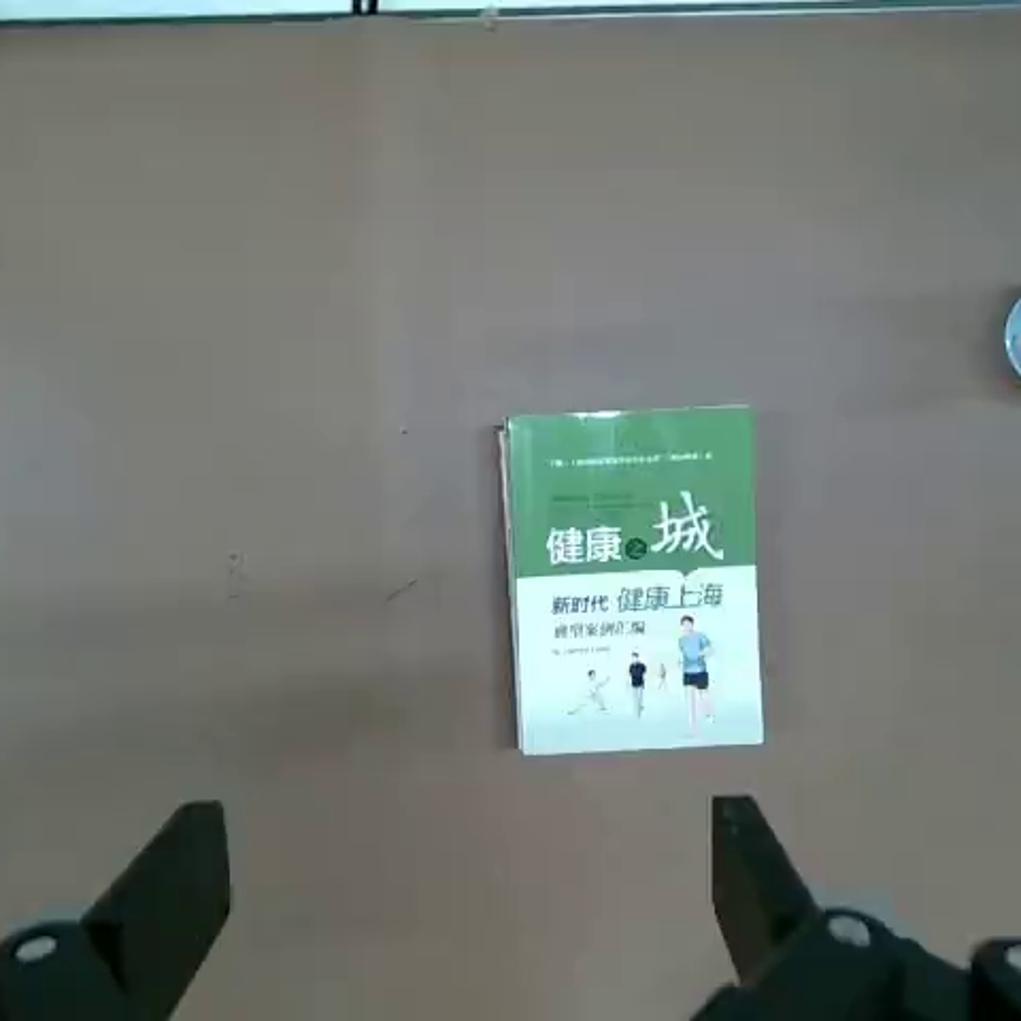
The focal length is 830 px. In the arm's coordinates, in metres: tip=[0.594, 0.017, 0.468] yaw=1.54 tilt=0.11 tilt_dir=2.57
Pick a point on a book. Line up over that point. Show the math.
Book: pixel (630, 505)
Where the gripper would land: (477, 576)
Gap right in the picture ≈ 0.107 m
Gap up in the picture ≈ 0.052 m
Picture right, in the arm's axes = (cos(yaw), sin(yaw)) = (cos(1.54), sin(1.54)) = (0.031, 1.000)
Picture up, in the arm's axes = (-sin(yaw), cos(yaw)) = (-1.000, 0.031)
Move = gap right × picture right + gap up × picture up = 0.107 × (0.031, 1.000) + 0.052 × (-1.000, 0.031) = (-0.049, 0.109) m
Target = tip + move = (0.594, 0.017) + (-0.049, 0.109) = (0.545, 0.126) m
Distance to move = √((-0.049)² + 0.109²) = 0.120 m
Lined up already (within 0.02 m)? 0.120 ≥ 0.02, so no
